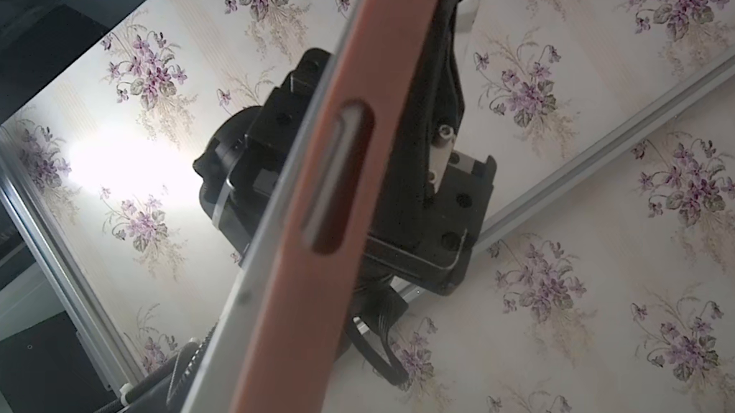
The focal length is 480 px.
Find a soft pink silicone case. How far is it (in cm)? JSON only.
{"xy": [282, 383], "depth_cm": 6.3}
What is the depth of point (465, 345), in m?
0.700
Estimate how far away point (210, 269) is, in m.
0.733
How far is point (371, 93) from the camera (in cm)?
7.2
